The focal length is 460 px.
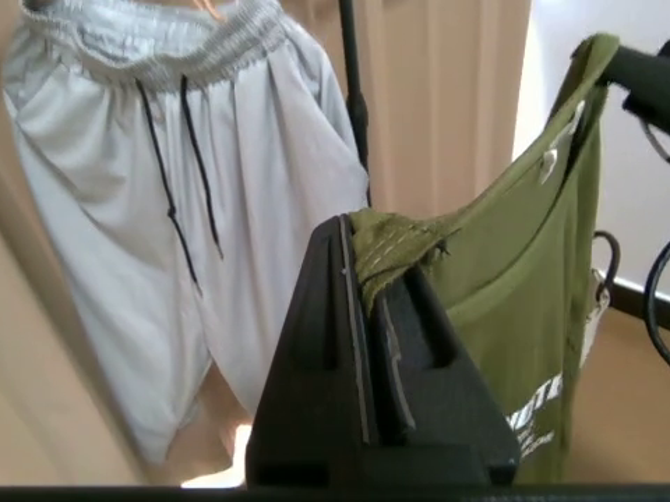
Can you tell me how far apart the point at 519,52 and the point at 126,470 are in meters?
1.35

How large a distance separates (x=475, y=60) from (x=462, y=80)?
5.9 centimetres

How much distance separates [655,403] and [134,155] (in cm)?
128.4

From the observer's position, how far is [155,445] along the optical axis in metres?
0.83

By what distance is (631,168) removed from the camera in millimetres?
1235

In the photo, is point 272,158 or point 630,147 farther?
point 630,147

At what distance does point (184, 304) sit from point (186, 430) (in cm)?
45.2

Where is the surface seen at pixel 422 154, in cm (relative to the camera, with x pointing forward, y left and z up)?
(111.5, -21.0, 23.7)

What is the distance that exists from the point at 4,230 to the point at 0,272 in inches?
3.02

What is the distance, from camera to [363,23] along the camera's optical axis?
0.87 m

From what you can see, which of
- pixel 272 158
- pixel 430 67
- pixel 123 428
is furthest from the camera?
pixel 430 67

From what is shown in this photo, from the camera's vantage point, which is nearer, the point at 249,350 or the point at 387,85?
the point at 249,350

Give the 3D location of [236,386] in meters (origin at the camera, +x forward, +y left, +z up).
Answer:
(0.662, 0.144, -0.198)

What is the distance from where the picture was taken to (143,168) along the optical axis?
1.672 feet

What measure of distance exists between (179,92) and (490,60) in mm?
965

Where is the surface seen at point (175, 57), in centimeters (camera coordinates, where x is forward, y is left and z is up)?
(41.6, 14.8, 17.9)

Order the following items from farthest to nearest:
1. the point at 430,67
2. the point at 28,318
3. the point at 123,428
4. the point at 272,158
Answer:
the point at 430,67 > the point at 123,428 > the point at 28,318 > the point at 272,158

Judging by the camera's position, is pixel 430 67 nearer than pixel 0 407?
No

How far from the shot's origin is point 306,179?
1.422ft

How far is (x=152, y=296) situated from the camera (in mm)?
668

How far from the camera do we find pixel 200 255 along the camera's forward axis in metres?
0.53

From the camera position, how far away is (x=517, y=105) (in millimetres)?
1337

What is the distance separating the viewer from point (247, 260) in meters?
0.52
